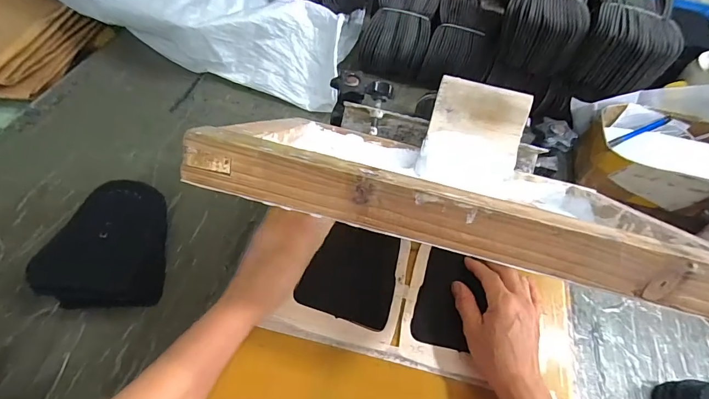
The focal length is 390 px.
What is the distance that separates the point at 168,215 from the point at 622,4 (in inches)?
27.61

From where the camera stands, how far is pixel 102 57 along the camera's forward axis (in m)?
0.674

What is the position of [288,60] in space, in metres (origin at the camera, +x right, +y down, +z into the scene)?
(-0.107, -0.225, 0.632)

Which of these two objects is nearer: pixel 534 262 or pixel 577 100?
pixel 534 262

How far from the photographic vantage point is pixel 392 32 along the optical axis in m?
0.682

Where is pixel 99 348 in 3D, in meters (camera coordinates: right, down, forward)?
(-0.264, 0.154, 0.404)

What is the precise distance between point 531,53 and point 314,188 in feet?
1.751

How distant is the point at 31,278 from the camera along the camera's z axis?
1.290ft

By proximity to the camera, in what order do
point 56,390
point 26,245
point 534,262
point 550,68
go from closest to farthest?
1. point 534,262
2. point 56,390
3. point 26,245
4. point 550,68

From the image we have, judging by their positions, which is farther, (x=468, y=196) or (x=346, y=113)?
(x=346, y=113)

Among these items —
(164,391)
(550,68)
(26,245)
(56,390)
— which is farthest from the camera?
(550,68)

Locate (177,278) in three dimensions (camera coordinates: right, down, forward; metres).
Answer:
(-0.210, 0.094, 0.464)

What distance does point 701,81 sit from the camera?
0.559 m

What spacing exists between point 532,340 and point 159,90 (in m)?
0.637

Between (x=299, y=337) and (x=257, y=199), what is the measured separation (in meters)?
0.210

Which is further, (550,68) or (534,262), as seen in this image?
(550,68)

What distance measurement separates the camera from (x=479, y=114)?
1.379ft

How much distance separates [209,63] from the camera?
0.637 m

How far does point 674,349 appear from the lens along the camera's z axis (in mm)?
464

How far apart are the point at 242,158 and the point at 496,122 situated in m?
0.298

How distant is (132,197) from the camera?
46.0 centimetres

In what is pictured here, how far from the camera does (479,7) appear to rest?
68.8 cm

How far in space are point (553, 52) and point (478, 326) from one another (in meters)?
0.449
